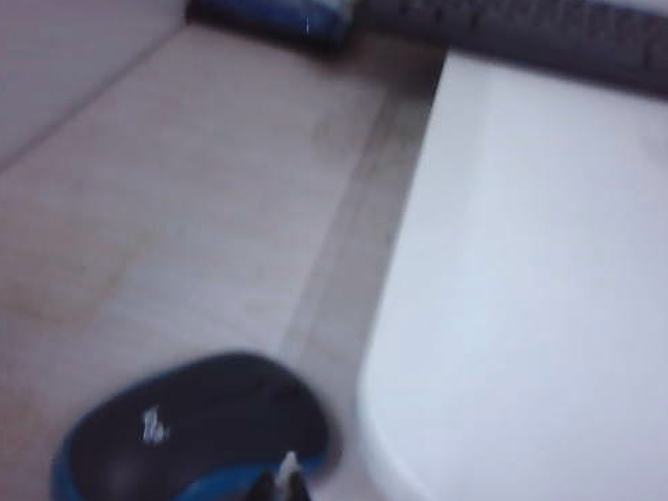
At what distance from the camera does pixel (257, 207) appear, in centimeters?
around 34.8 cm
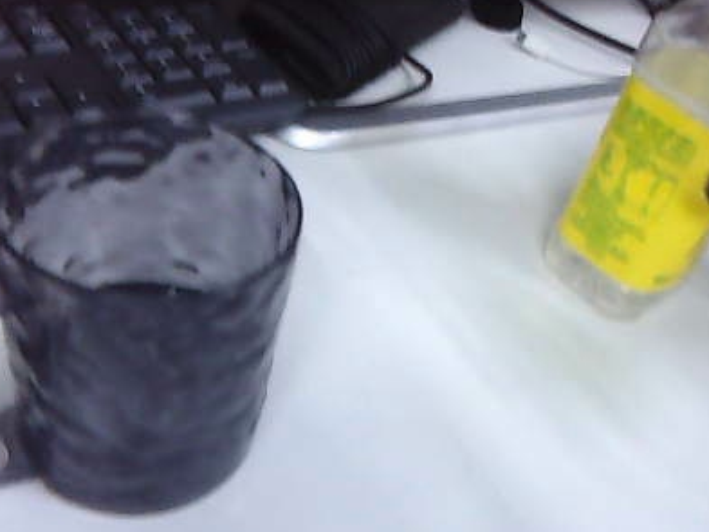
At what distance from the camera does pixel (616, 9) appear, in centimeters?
around 61.7 cm
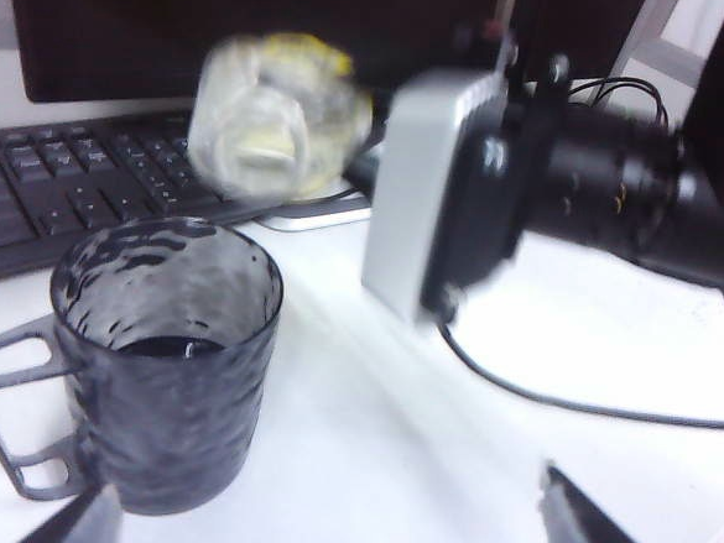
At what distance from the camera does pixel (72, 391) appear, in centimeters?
around 19.5 cm
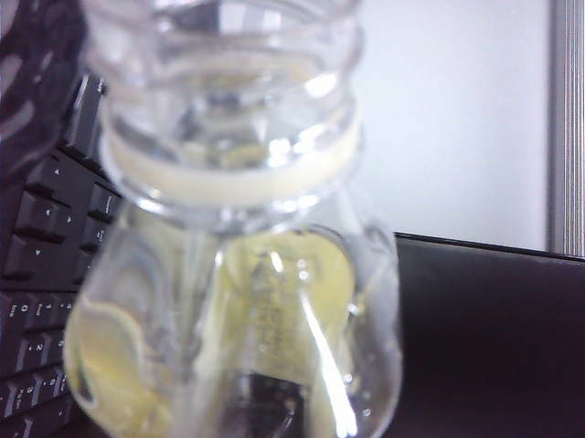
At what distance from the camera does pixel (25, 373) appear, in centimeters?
around 18.9 cm
